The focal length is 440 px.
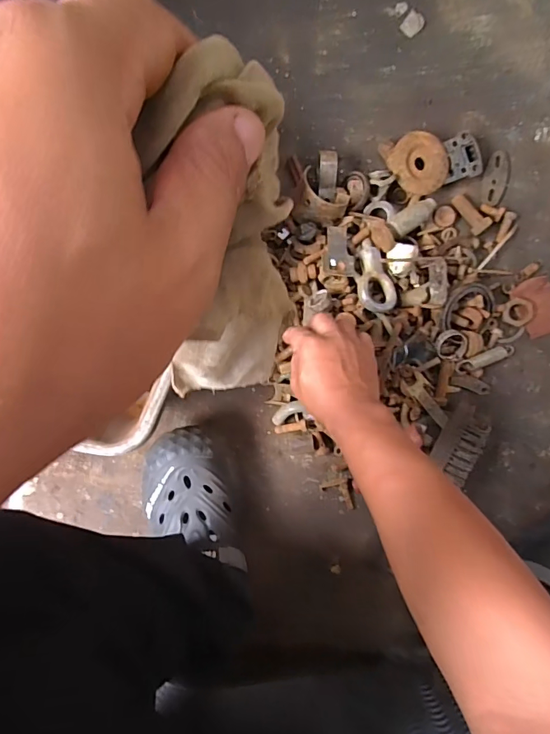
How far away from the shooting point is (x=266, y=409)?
1.832 ft

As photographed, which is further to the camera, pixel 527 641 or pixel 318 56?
pixel 318 56

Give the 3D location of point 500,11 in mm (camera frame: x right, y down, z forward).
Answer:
(265, -418, 519)

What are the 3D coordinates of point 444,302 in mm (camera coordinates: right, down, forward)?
(198, -75, 515)

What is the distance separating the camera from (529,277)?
54.0 centimetres

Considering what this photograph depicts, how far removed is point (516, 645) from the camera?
0.23m

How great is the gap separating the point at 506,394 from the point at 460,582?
357 millimetres

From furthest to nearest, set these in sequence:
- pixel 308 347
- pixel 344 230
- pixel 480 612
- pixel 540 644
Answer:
pixel 344 230, pixel 308 347, pixel 480 612, pixel 540 644

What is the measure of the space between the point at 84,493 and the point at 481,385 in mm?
515

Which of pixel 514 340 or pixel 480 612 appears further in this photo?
pixel 514 340

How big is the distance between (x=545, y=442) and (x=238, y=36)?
2.006ft

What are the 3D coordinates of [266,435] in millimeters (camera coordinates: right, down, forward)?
(-10, 87, 559)

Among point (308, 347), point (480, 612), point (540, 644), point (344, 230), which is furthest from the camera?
point (344, 230)

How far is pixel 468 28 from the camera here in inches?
20.51

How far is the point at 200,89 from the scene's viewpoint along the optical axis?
4.65 inches

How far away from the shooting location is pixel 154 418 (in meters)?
0.44

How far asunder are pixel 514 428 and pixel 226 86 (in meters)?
0.56

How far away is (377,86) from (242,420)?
437mm

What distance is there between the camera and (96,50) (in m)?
0.08

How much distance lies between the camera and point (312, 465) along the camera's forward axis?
563 millimetres

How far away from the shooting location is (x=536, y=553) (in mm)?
511

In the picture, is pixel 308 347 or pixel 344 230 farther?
pixel 344 230

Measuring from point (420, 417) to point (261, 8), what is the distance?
1.701 ft
